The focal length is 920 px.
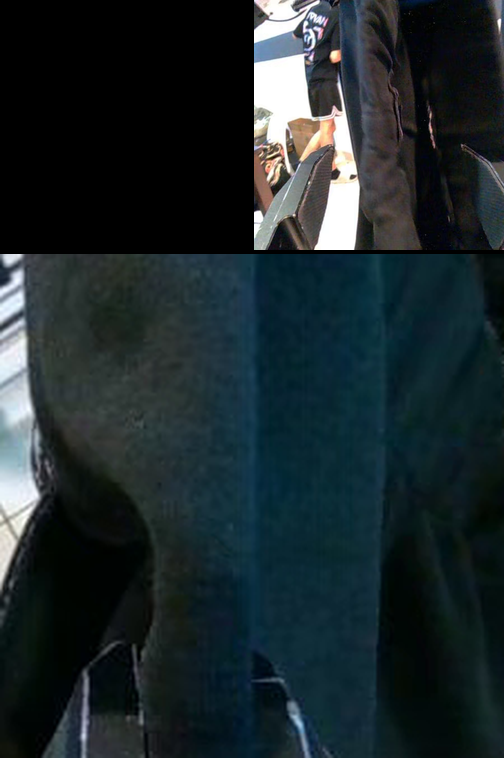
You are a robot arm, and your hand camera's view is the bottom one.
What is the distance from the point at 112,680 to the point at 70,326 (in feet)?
0.151

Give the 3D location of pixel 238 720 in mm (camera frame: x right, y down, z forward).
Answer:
(-1, 18, 77)

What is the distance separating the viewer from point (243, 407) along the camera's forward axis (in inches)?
3.61

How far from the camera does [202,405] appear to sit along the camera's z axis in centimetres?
8.9

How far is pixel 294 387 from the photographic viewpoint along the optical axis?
0.123 m

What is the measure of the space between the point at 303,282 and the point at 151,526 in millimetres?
52

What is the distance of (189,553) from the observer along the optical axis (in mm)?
81

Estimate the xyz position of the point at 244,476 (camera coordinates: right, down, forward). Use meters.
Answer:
(-0.001, -0.003, 0.087)

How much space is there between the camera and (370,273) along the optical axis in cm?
12.9

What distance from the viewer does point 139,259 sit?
0.103 meters

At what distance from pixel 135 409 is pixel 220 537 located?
2.0 cm

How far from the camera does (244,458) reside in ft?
0.290

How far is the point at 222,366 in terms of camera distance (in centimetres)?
9.3

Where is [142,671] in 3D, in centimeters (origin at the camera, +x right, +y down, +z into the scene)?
(-1.0, 1.5, 8.0)

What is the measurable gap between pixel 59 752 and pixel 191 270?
53 mm

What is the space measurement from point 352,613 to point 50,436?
4.7 cm

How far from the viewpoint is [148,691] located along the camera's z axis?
7.8cm
